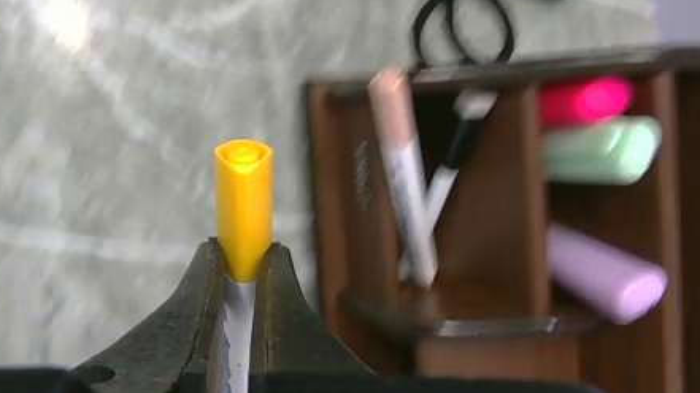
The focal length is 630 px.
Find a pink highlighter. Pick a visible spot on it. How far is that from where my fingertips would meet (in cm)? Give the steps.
Where the fingertips would meet: at (245, 259), depth ≈ 14.9 cm
Pink highlighter: at (570, 105), depth ≈ 24.0 cm
Forward = object depth − fingertip depth = 24.0 − 14.9 = 9.1 cm
Right of the fingertips ≈ 12.2 cm
Down from the fingertips ≈ -4.8 cm
Straight-line distance = √(forward² + right² + down²) = √(9.1² + 12.2² + (-4.8)²) = 16.0 cm
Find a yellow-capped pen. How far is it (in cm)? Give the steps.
Position in the image: (243, 176)
Edge pixels: (243, 140), (243, 282)
Apparent size = 282 − 140 = 142 px
Actual size ≈ 3.1 cm
Distance = focal length × actual size / apparent size = 630 × 3.1 / 142 = 13.8 cm
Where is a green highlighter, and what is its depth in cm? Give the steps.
Position in the image: (610, 152)
Edge pixels: (603, 122), (603, 183)
Apparent size = 183 − 122 = 61 px
Actual size ≈ 2.3 cm
Distance = focal length × actual size / apparent size = 630 × 2.3 / 61 = 23.8 cm
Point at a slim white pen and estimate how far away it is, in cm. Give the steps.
Position in the image: (391, 102)
Edge pixels: (387, 182), (425, 175)
Apparent size = √((425 − 387)² + (182 − 175)²) = 39 px
Actual size ≈ 1.6 cm
Distance = focal length × actual size / apparent size = 630 × 1.6 / 39 = 25.8 cm
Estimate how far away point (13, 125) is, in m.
0.280
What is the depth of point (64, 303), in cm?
29.0
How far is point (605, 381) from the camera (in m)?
0.269
